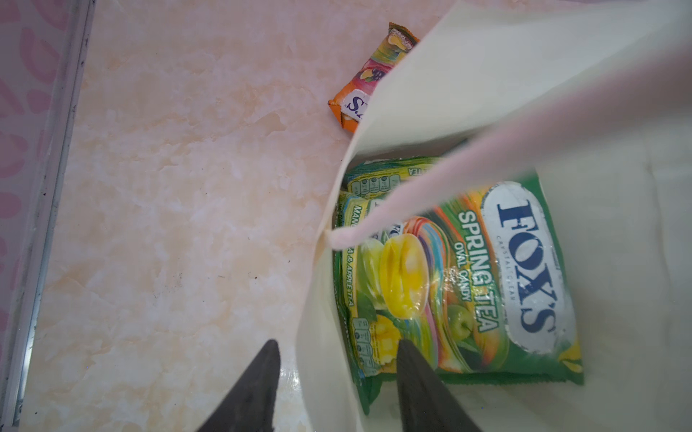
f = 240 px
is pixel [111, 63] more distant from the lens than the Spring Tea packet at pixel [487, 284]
yes
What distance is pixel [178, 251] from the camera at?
31 centimeters
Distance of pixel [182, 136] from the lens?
32 centimeters
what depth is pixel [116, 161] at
31 centimeters
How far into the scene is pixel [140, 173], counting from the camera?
31 centimeters
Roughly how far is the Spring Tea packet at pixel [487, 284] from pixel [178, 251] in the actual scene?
34 centimeters
